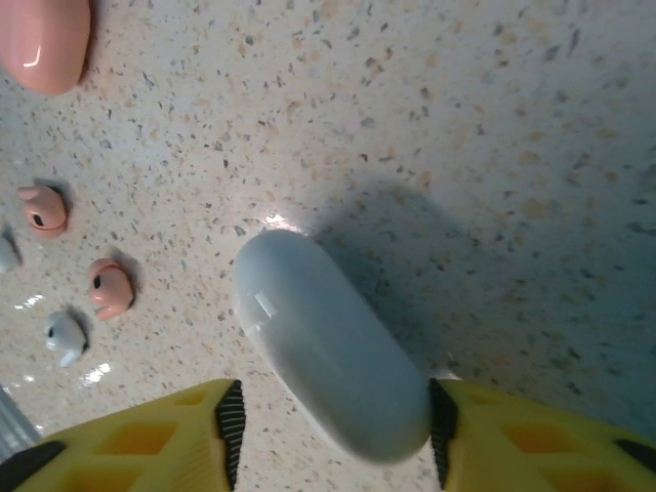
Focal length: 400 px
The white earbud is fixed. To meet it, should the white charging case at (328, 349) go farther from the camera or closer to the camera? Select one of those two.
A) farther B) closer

A

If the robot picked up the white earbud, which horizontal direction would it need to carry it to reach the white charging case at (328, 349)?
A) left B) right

B

